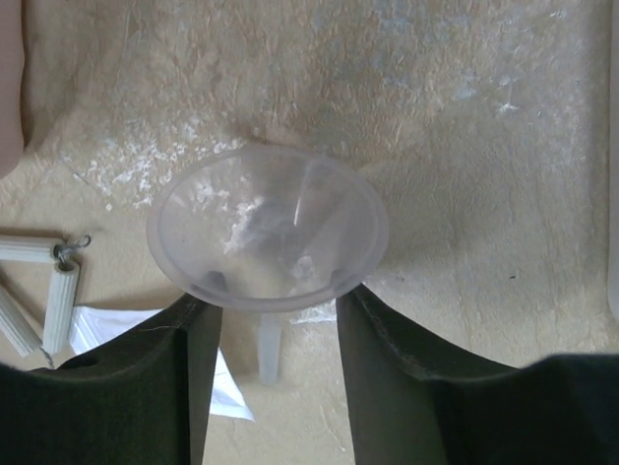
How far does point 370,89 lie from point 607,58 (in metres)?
0.06

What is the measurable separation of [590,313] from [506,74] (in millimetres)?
83

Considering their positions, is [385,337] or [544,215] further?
[544,215]

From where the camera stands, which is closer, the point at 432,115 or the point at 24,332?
the point at 432,115

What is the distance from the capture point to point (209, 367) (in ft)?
0.39

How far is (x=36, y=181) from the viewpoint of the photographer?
16.5 cm

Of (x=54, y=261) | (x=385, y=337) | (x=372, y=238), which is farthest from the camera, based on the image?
(x=54, y=261)

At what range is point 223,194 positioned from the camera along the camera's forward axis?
14.3 cm

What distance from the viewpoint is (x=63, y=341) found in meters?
0.20

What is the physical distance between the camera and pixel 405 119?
0.13 metres

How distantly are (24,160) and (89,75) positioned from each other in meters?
0.05

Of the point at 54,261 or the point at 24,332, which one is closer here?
the point at 54,261

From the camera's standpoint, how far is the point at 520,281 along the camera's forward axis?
143 mm

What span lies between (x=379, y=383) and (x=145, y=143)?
0.371 feet

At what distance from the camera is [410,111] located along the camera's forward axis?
4.97 inches

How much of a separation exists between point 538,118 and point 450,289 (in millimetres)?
60

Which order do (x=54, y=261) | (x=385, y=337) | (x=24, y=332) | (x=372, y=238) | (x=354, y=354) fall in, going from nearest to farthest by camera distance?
(x=385, y=337), (x=354, y=354), (x=372, y=238), (x=54, y=261), (x=24, y=332)

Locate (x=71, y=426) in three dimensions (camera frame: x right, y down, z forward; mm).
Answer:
(-28, 23, 49)

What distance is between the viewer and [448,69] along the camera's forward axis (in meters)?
0.12

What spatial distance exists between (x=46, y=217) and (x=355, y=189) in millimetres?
130

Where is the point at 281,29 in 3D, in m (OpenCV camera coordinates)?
(-0.008, -0.058, 0.123)

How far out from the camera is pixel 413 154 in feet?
0.43

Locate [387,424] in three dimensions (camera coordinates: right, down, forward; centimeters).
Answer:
(1.4, 3.6, 8.0)
